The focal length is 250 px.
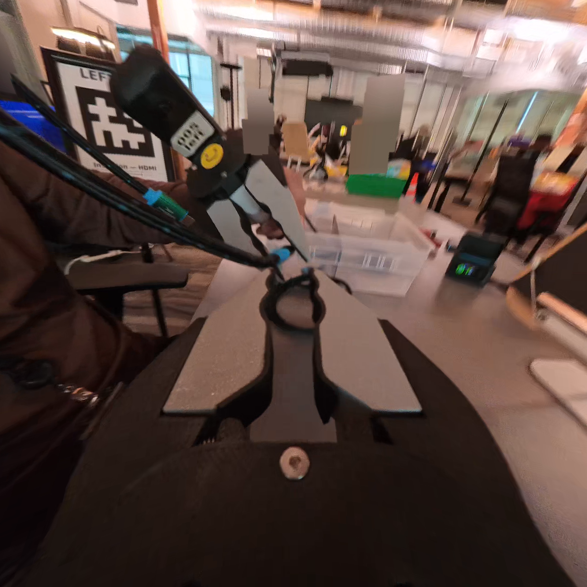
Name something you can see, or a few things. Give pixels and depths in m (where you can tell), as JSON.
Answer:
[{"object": "marker board", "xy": [111, 120], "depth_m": 0.650}, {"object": "screen", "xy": [473, 260], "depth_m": 0.494}, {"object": "looped black cable", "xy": [292, 317]}]

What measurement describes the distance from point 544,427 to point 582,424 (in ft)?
0.162

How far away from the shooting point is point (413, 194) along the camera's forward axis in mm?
3073

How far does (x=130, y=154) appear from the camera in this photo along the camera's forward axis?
0.682 m

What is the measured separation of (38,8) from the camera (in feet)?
10.842

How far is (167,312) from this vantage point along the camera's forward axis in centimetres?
149.3

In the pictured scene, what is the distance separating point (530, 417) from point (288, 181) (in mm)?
356

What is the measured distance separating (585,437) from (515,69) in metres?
7.564

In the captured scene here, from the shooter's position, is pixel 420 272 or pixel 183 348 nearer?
pixel 183 348

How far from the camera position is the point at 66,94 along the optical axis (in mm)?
603

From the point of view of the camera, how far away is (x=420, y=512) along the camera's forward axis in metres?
0.043

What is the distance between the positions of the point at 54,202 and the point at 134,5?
6542 millimetres

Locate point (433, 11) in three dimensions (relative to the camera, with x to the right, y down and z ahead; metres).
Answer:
(1.942, -3.915, 3.419)

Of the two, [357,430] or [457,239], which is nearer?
[357,430]

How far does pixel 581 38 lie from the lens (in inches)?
142.21

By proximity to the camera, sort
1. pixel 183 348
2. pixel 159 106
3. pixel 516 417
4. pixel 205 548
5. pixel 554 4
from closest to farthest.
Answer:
pixel 205 548 < pixel 183 348 < pixel 159 106 < pixel 516 417 < pixel 554 4

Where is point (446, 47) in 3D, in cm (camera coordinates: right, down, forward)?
(300.2, -481.9, 483.2)

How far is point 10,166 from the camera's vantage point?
303mm
